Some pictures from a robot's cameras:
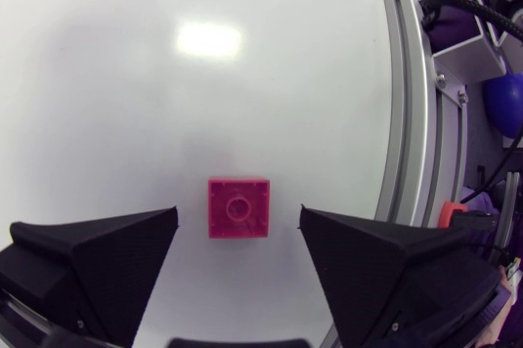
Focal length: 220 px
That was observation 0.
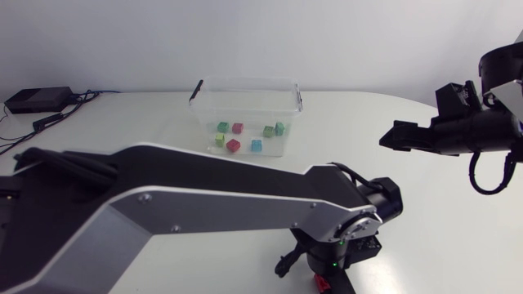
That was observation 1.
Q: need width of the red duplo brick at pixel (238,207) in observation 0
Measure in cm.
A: About 3.2 cm
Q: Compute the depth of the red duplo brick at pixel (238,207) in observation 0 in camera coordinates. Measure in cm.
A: About 11.6 cm
